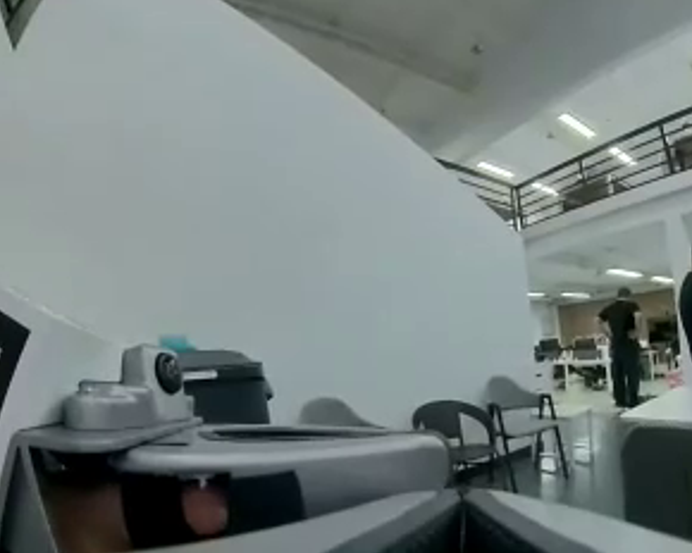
Quick one: depth of the surface at [368, 280]? I need it in cm. -> 228
I'm wondering how far the surface at [590, 210] is from the surface at [368, 280]. I need it in cm. -> 344
Which is at less depth: the surface at [635, 72] or the surface at [504, 146]? -> surface at [635, 72]
What's the depth to the surface at [414, 280]? I need it in cm. -> 243
Find which of the surface at [351, 75] and the surface at [590, 210] lies farther from the camera. -> surface at [351, 75]
Could you estimate how far the surface at [604, 222] is from the camera? I need it in cm. -> 375
Please estimate how far the surface at [504, 146] lies from the surface at [351, 75]. I need it in cm. -> 343
